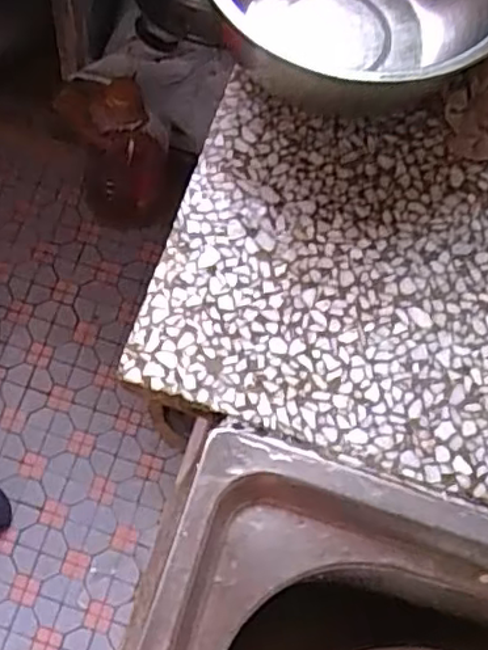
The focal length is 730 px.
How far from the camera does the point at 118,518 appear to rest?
1.123 m

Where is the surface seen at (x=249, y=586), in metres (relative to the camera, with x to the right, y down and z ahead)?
(0.003, 0.135, 0.378)

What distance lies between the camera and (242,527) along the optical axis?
0.387m

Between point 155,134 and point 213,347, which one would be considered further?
point 155,134

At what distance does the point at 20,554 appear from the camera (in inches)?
43.02

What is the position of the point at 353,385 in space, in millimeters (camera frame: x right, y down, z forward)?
(60, 34, 414)

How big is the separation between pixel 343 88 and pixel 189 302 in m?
0.143

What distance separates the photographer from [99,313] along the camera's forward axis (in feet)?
4.049

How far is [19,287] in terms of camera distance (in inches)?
48.74

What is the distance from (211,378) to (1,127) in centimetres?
103.7

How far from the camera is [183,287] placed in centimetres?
42.1

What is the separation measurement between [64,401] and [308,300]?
2.744 ft

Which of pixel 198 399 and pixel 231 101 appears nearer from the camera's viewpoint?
pixel 198 399

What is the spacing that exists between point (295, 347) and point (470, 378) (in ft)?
0.323

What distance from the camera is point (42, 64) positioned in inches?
47.26

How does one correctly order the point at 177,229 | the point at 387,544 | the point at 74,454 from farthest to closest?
the point at 74,454, the point at 177,229, the point at 387,544

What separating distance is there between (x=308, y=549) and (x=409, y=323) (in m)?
0.140

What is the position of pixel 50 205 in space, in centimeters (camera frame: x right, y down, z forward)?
(-33.9, -21.0, 125.3)

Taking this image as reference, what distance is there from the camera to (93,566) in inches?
43.15

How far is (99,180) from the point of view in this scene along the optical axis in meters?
1.235

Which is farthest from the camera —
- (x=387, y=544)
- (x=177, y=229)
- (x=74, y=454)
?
(x=74, y=454)

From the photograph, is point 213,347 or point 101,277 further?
point 101,277

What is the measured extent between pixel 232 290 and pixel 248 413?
73 mm
